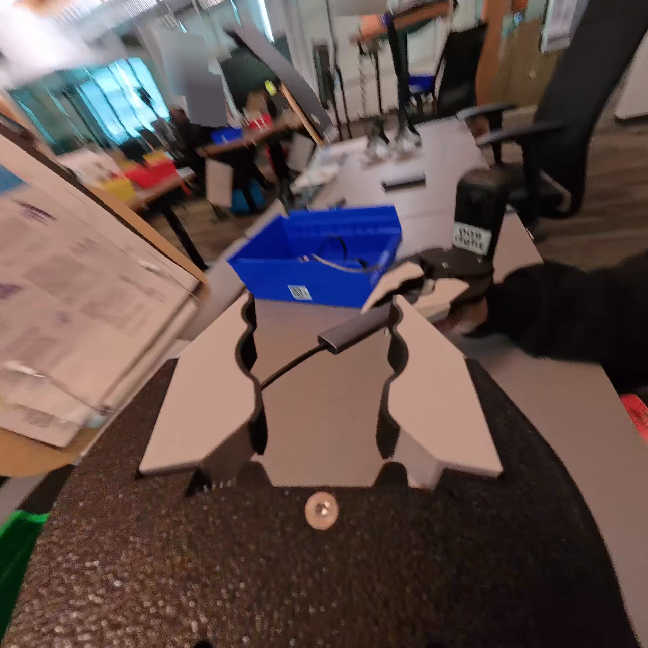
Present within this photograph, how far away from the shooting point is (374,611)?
3.9 centimetres

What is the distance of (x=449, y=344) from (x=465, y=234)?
247 mm

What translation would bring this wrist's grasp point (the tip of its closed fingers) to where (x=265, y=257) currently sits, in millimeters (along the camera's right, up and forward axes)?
(-135, 139, 469)

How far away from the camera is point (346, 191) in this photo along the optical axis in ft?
3.31

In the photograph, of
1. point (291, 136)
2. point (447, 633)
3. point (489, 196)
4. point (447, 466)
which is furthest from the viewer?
point (291, 136)

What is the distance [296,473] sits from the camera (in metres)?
0.31

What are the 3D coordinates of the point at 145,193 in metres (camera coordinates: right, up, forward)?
(-1.148, 0.838, 1.746)

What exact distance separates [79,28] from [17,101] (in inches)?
66.22

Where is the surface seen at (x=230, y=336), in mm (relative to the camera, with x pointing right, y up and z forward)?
(-35, -5, 101)

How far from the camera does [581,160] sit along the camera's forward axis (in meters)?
0.93

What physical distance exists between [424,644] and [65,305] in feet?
1.42

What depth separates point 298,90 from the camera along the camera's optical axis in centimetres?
103.7

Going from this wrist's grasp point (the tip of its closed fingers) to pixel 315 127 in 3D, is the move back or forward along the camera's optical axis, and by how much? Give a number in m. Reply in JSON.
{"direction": "forward", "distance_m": 0.864}

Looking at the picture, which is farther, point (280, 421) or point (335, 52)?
point (335, 52)

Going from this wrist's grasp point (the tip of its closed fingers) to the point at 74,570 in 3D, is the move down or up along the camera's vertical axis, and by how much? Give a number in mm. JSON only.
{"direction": "down", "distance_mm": 56}

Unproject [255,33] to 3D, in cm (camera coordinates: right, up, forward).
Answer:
(-25.7, 109.5, 102.3)

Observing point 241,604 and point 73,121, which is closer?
point 241,604

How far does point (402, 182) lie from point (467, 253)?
0.70m

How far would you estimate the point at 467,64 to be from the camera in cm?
218.2

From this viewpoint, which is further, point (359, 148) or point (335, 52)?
point (335, 52)

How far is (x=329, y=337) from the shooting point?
21.0cm

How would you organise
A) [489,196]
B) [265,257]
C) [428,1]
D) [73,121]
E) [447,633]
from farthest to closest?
[73,121], [428,1], [265,257], [489,196], [447,633]

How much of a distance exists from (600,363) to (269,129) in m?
3.69

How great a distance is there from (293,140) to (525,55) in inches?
132.17

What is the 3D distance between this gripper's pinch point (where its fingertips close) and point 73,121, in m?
7.44

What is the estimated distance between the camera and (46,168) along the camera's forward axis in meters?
0.36

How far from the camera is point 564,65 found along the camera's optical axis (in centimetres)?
104.2
